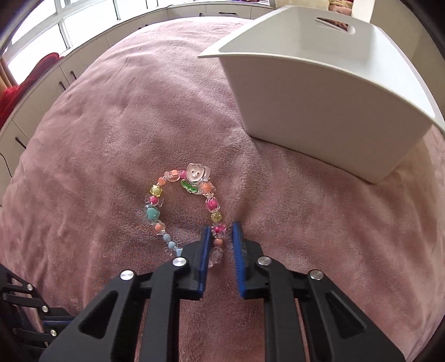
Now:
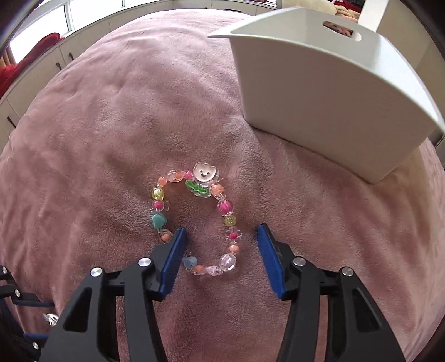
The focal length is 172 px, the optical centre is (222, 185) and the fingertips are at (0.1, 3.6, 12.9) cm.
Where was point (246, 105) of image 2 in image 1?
[243, 118]
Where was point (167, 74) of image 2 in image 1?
[167, 92]
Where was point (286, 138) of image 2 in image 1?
[287, 146]
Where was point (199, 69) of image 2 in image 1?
[197, 84]
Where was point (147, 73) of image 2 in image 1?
[148, 92]
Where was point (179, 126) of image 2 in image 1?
[182, 144]
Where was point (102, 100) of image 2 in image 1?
[107, 122]
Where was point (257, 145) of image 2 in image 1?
[257, 157]
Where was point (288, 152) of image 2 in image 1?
[288, 160]
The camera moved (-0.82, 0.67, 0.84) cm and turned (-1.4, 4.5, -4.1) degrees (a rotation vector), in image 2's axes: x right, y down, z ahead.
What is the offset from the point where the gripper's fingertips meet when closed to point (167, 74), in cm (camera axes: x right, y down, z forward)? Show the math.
In image 1: (167, 92)
Lens distortion: too large to triangulate
Depth by eye ≈ 16.3 cm
Right of the camera ≈ -6.4 cm
Down from the camera ≈ -13.0 cm
From the fingertips = (right, down, depth) - fingertips = (-6.4, -13.0, 16.3) - (0.1, 3.6, 12.9) = (-6.5, -16.6, 3.4) cm
Between the fingers? no
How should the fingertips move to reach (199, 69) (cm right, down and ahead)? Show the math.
In image 1: (197, 84)
Lens distortion: too large to triangulate
Depth by eye ≈ 17.3 cm
Right of the camera ≈ -2.8 cm
Down from the camera ≈ -14.1 cm
From the fingertips = (right, down, depth) - fingertips = (-2.8, -14.1, 17.3) - (0.1, 3.6, 12.9) = (-2.9, -17.7, 4.4) cm
Between the fingers? no
